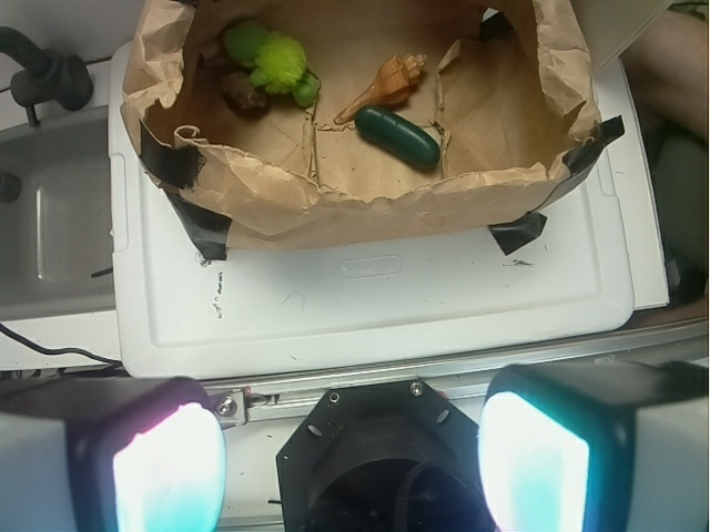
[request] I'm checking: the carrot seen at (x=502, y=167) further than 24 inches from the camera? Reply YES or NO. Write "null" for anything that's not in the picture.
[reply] null
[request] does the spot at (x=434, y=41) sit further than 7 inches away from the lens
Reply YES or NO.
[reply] YES.
